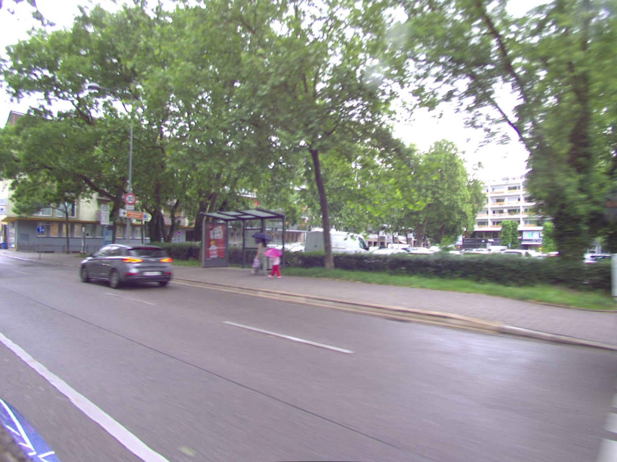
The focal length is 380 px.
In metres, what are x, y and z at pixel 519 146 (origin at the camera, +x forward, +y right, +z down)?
(10.82, 6.03, -2.37)

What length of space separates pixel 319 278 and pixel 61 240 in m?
46.4

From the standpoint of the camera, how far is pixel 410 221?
67265 mm

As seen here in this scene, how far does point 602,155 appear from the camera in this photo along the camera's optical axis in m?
11.1

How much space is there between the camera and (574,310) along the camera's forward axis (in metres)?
8.70

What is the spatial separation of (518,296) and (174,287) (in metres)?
10.4

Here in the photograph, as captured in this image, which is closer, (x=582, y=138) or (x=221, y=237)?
(x=582, y=138)

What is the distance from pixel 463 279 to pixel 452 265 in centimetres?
62

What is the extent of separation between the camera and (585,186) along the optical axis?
11.5 m

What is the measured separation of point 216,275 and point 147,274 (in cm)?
456

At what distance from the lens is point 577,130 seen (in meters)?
11.5

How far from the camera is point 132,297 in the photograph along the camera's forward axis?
422 inches

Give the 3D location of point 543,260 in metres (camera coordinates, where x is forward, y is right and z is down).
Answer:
(12.44, 7.75, 0.94)

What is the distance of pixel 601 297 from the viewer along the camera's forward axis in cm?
984

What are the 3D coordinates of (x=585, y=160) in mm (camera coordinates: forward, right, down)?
(11491, 8456, -2102)

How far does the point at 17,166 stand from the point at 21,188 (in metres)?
6.34

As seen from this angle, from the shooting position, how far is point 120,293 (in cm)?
1160

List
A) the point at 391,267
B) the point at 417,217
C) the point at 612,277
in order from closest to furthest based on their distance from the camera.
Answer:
1. the point at 612,277
2. the point at 391,267
3. the point at 417,217

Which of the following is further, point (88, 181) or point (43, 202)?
point (43, 202)

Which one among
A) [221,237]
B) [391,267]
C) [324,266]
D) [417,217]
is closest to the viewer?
[391,267]

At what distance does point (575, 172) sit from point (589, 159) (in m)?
0.97

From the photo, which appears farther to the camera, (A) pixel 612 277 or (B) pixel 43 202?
(B) pixel 43 202

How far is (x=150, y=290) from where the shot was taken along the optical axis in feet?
40.6
